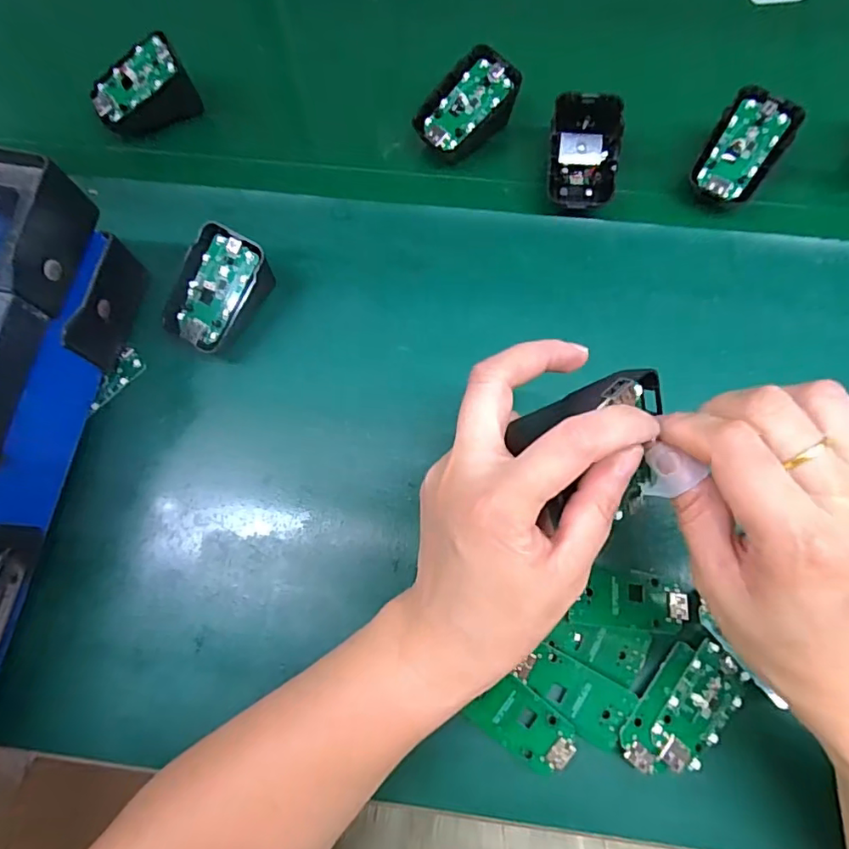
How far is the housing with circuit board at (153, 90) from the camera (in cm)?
37.3
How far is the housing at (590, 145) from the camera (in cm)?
34.7
